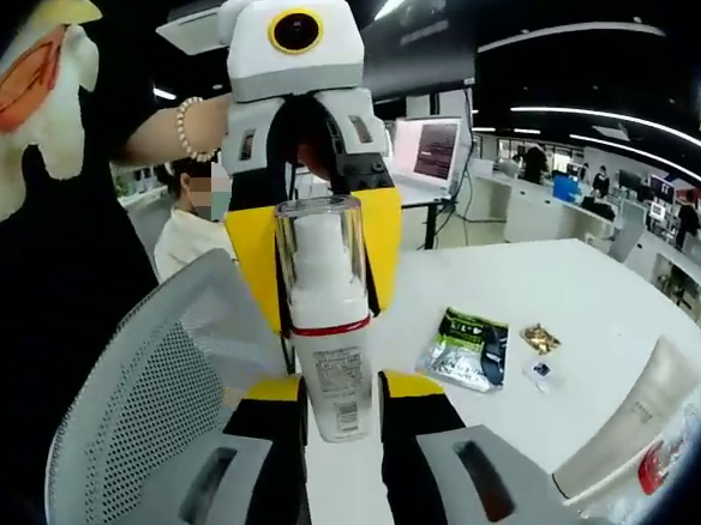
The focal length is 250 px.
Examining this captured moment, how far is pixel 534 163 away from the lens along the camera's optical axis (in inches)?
123.68

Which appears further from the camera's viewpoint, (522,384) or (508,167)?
(508,167)

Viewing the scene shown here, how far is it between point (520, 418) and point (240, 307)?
35.9 cm

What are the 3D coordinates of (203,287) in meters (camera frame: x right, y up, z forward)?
(-0.150, -0.025, 0.229)

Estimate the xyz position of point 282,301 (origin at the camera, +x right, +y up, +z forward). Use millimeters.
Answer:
(-24, -14, 87)

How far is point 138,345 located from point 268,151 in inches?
6.72

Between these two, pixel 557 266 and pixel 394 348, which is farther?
pixel 557 266

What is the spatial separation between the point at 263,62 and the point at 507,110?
5699 millimetres

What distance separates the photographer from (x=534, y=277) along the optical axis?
0.508 m

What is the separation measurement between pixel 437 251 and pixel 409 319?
31.8cm

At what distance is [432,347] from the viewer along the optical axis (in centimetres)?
33.4

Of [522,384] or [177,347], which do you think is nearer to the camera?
[177,347]

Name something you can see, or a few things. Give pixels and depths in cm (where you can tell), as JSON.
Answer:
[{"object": "white pump bottle", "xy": [329, 372], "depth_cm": 8.7}, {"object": "cream tube", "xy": [629, 418]}, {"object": "clear cap", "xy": [319, 233]}, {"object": "green sachet", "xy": [467, 347], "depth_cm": 32.3}]

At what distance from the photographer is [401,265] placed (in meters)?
0.582

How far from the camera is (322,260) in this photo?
0.251ft

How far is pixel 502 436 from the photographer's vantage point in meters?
0.190

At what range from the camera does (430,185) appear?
0.719 meters

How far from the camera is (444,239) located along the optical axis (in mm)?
2818
